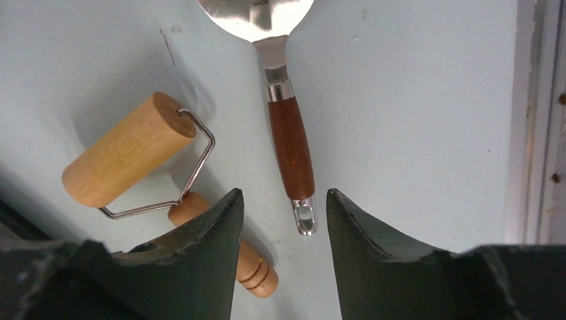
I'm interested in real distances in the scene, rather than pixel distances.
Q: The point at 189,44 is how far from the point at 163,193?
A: 12 centimetres
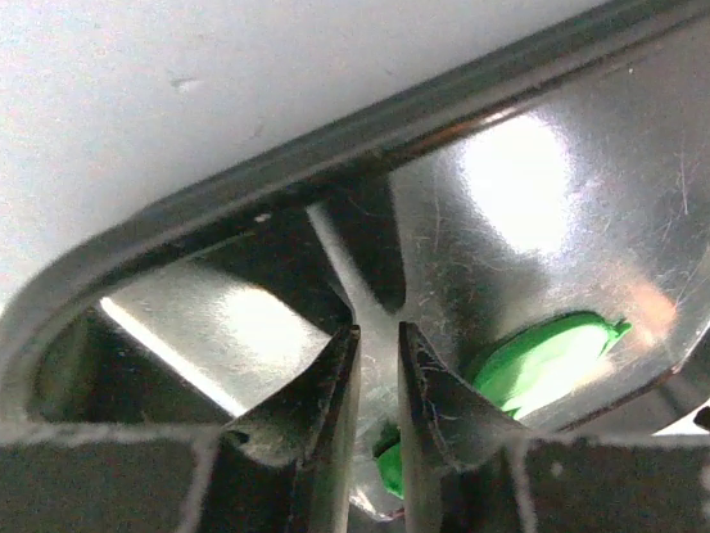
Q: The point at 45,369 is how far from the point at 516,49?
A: 9 centimetres
